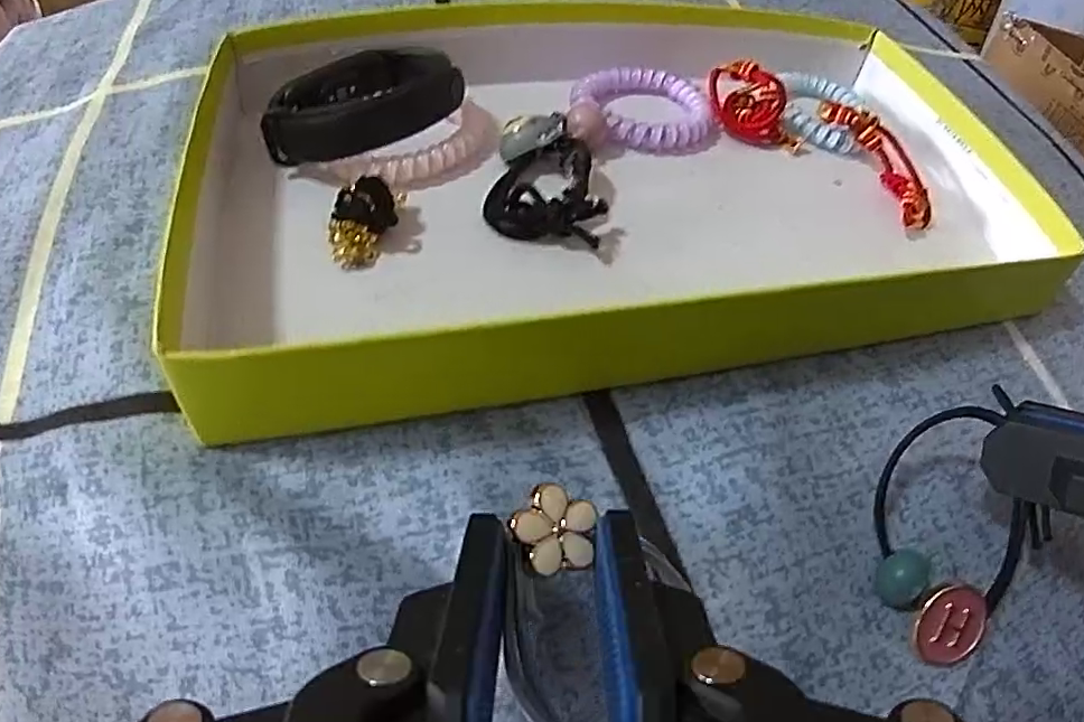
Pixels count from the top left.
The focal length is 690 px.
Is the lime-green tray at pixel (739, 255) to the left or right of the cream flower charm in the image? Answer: right
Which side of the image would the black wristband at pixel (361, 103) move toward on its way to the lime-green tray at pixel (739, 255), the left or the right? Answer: right
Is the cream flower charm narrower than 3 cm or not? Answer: yes
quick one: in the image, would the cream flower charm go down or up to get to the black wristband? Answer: up
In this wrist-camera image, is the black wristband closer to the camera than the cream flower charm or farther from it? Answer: farther
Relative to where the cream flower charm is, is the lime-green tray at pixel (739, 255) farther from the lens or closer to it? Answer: farther
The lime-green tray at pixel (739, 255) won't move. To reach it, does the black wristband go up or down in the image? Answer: down
